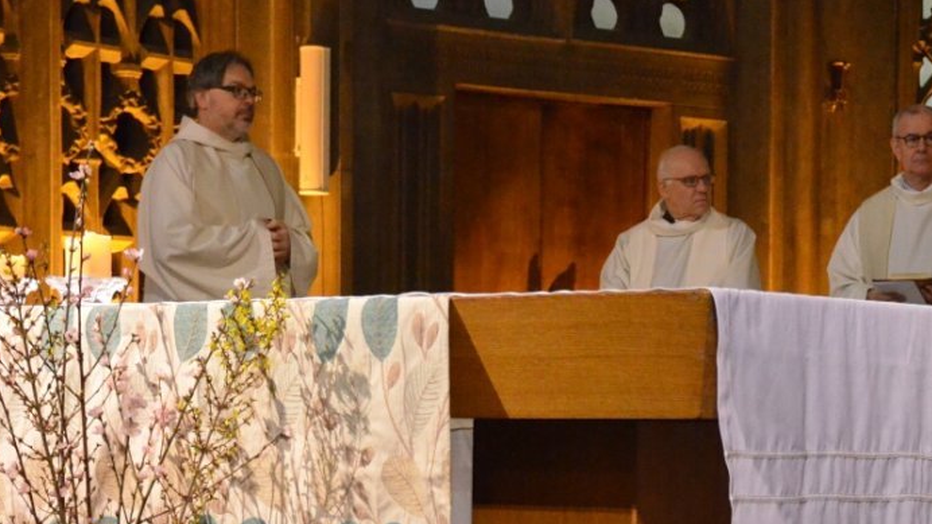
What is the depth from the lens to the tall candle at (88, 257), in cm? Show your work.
Edges: (63, 254), (113, 254)
Actual span across the line of sight ≈ 14.2 cm
Span in the image = 113 − 63 = 50 px
Focal length ≈ 4300 px
Depth = focal length × actual span / span in the image = 4300 × 14.2 / 50 = 1221.2 cm
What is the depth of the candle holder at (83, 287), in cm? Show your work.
Edges: (47, 283), (129, 285)
Actual span across the line of sight ≈ 15.6 cm
Span in the image = √((129 − 47)² + (285 − 283)²) = 82 px
Depth = focal length × actual span / span in the image = 4300 × 15.6 / 82 = 818.0 cm
